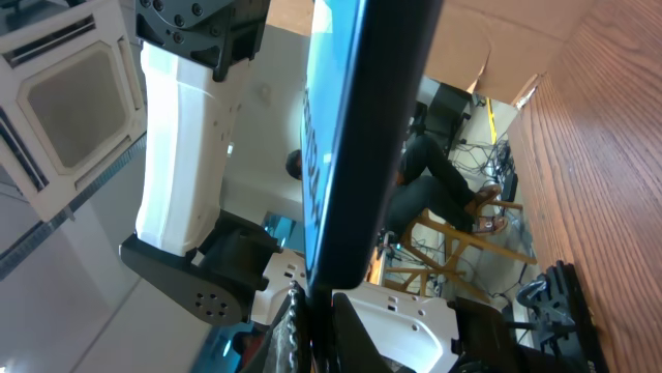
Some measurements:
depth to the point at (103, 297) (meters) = 3.622
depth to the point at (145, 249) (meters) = 0.308
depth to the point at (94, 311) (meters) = 3.519
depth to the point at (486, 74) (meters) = 0.784
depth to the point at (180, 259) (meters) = 0.306
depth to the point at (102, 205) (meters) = 3.479
